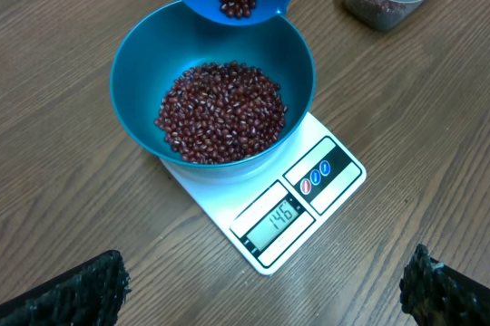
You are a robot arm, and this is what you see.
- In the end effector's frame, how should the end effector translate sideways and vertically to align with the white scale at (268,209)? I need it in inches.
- Move the gripper 0.1 in to the left and 3.8 in down.
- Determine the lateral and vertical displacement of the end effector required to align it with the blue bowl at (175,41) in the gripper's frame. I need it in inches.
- The in-plane displacement from the gripper axis to the blue bowl at (175,41) amounts to 3.7 in to the left and 2.1 in up.
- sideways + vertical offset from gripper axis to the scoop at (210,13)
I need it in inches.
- The in-plane displacement from the gripper axis to the scoop at (210,13) amounts to 2.1 in to the left and 3.1 in up.
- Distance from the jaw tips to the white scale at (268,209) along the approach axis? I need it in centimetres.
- The white scale at (268,209) is 17.0 cm ahead.
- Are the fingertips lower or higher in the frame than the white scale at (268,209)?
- The fingertips are lower in the frame.
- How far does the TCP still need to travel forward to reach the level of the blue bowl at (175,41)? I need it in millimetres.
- Approximately 239 mm.
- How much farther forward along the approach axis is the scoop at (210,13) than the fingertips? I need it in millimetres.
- I'd say 226 mm.
